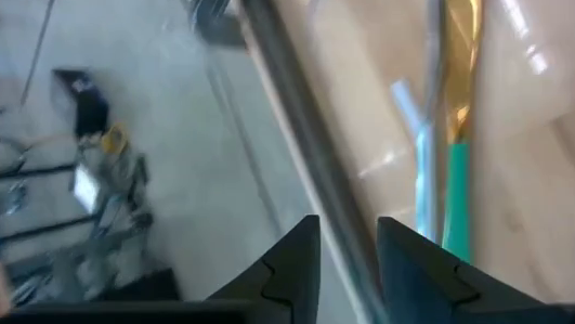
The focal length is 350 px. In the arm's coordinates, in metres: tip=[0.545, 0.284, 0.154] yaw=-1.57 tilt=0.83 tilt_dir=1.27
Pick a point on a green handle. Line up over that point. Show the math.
Green handle: at (457, 215)
Going straight down, the gripper lands at: (491, 184)
Error right in the picture ≈ -0.015 m
Error up in the picture ≈ -0.019 m
Picture right, in the arm's axes = (cos(yaw), sin(yaw)) = (cos(-1.57), sin(-1.57)) = (0.001, -1.000)
Picture up, in the arm's axes = (-sin(yaw), cos(yaw)) = (1.000, 0.001)
Move = error right × picture right + error up × picture up = -0.015 × (0.001, -1.000) + (-0.019) × (1.000, 0.001) = (-0.019, 0.015) m
Goal = tip + move = (0.545, 0.284) + (-0.019, 0.015) = (0.526, 0.299) m
Distance to move = √((-0.019)² + 0.015²) = 0.024 m
Lined up already (within 0.02 m)? 0.024 ≥ 0.02, so no
